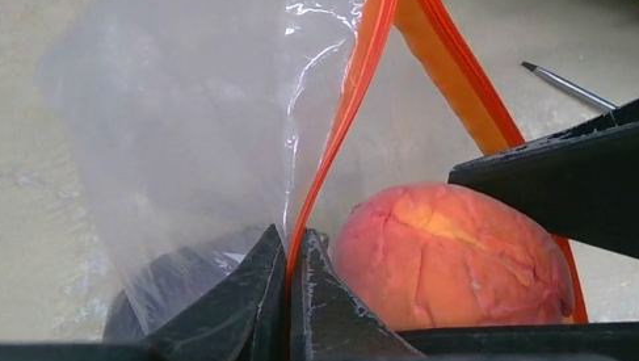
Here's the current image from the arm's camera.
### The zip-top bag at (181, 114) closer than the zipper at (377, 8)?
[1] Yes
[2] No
[2]

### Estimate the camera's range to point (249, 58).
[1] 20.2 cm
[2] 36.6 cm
[2]

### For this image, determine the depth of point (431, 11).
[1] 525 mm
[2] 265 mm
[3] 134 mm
[3]

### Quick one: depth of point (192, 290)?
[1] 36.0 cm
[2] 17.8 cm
[1]

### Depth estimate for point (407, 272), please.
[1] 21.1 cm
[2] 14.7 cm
[2]

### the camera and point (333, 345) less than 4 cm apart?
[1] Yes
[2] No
[2]

